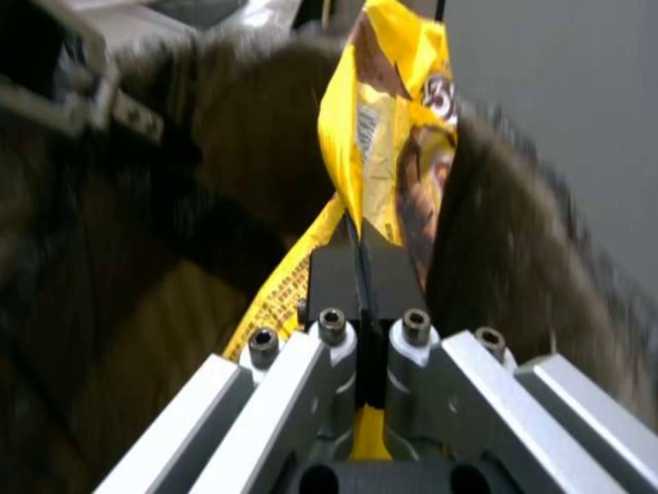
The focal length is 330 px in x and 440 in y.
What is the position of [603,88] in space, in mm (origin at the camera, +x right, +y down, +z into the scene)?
(554, -243, 664)

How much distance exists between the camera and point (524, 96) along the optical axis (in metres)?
0.752

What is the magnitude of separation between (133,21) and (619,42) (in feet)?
3.186

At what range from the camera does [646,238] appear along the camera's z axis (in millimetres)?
635

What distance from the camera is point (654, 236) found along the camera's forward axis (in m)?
0.627

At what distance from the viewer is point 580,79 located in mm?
685

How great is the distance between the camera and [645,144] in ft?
2.063

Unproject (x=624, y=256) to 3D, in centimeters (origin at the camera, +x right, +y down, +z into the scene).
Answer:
(58.9, 1.3, 65.7)

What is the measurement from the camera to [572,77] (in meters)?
0.694

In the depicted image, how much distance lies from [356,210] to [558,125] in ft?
2.575

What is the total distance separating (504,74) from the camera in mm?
775

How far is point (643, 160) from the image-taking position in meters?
0.632

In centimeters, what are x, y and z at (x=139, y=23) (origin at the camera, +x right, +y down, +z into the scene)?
(-39.3, -35.0, 68.4)

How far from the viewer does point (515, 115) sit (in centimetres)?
76.6

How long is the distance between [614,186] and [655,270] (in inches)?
5.44

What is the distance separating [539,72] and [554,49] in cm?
4.2
